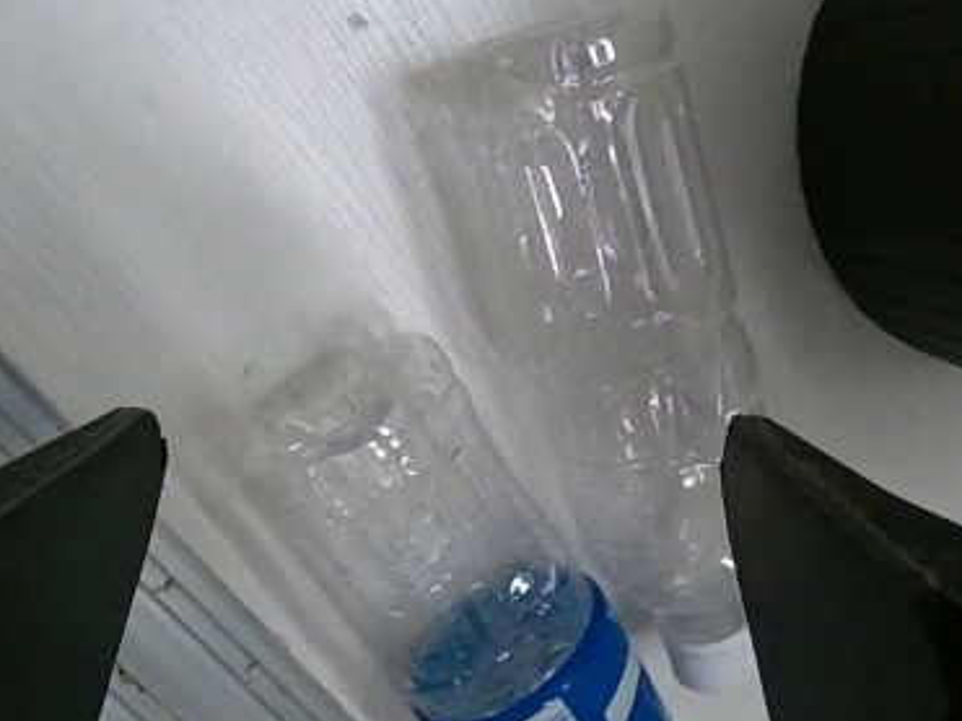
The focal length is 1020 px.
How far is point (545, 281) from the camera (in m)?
0.287
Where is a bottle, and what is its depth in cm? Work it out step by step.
Pixel: (431, 551)
Endpoints: (408, 695), (585, 577)
Size in pixels = √((585 − 408)² + (695 − 577)²) = 213 px
Actual size ≈ 6.3 cm
Distance = focal length × actual size / size in pixels = 1020 × 6.3 / 213 = 30.2 cm
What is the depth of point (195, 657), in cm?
30.4
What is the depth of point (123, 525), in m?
0.137
